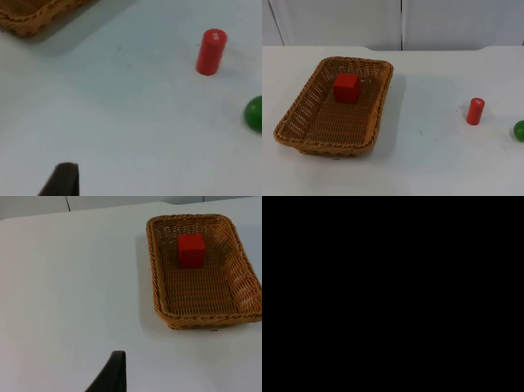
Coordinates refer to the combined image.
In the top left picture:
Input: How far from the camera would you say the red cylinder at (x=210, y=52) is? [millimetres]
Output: 485 mm
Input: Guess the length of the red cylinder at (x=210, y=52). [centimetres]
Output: 6.4 cm
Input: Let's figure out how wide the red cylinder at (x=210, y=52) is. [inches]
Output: 1.1 in
